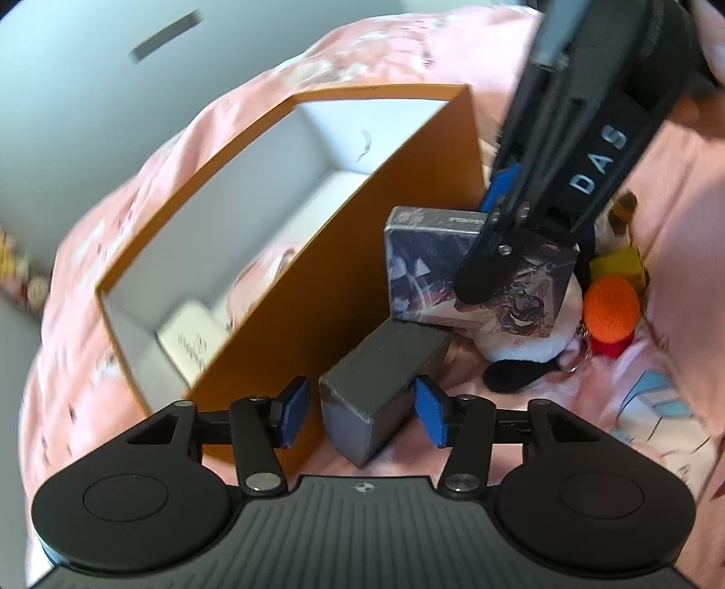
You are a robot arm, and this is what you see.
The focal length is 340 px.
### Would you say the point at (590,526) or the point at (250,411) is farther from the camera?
point at (250,411)

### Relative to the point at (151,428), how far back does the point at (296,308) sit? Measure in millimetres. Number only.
76

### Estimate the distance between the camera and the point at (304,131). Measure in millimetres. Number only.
310

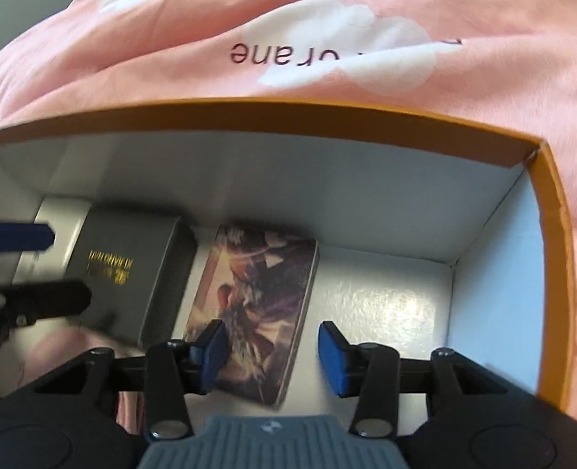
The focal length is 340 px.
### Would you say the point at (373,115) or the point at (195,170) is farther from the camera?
point at (195,170)

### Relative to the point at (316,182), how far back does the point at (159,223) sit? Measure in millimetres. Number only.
47

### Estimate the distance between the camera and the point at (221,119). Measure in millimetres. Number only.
110

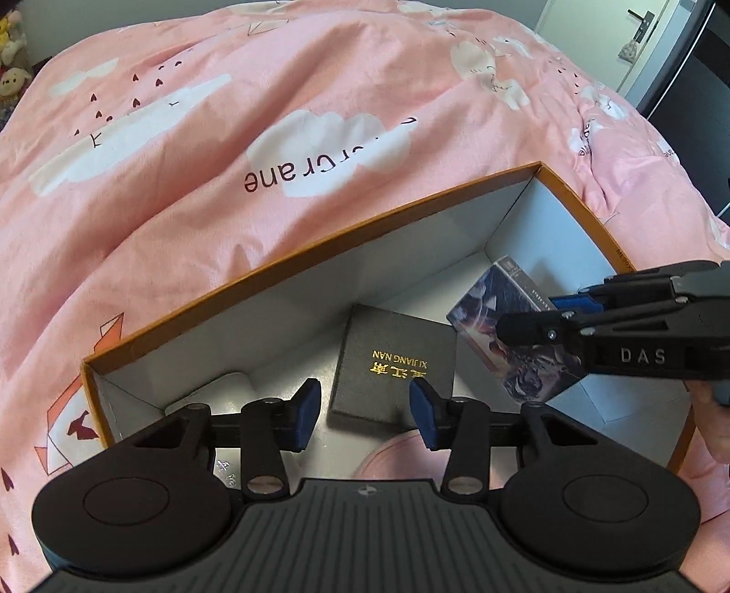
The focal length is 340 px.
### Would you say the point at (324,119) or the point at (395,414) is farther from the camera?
point at (324,119)

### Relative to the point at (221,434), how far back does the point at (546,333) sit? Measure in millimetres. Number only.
58

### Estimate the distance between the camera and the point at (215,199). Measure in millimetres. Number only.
204

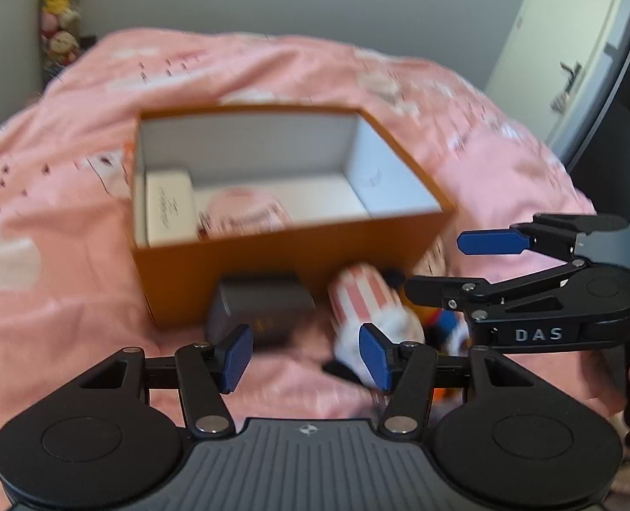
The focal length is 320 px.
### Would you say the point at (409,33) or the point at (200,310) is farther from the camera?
point at (409,33)

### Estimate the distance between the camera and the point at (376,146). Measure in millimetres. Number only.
345

